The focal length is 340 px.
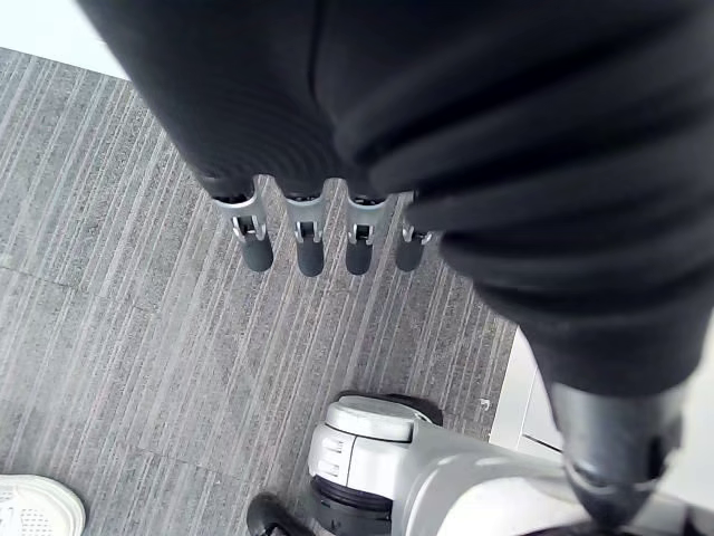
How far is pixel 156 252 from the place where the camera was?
1.850ft

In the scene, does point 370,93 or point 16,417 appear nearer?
point 370,93

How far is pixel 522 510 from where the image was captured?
0.12 metres

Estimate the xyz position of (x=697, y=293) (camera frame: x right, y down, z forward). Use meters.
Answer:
(0.065, 0.003, 0.067)

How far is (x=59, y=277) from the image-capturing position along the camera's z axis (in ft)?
1.80

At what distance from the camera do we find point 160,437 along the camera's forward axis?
54.7 cm

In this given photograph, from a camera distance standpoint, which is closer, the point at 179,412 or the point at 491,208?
the point at 491,208

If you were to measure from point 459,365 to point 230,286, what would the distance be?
0.41 m

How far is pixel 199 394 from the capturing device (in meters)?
0.55

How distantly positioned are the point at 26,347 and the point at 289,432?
44.6 centimetres

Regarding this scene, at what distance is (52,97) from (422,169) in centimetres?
79.7

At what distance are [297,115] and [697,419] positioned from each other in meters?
0.36

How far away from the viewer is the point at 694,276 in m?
0.07

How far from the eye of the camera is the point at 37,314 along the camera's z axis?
1.784 ft

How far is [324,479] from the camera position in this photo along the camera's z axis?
0.919ft

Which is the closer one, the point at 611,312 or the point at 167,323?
the point at 611,312

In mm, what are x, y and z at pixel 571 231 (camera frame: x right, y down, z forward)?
(37, -8, 62)

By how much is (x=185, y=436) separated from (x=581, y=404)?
623 millimetres

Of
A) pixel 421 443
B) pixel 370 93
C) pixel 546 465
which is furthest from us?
pixel 421 443

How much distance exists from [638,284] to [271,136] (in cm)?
8.3

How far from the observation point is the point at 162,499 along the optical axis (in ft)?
1.78

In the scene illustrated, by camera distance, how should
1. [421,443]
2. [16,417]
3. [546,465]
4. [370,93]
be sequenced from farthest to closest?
[16,417] > [421,443] > [546,465] > [370,93]

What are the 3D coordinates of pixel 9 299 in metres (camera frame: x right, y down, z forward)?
(-0.581, 0.035, 0.541)
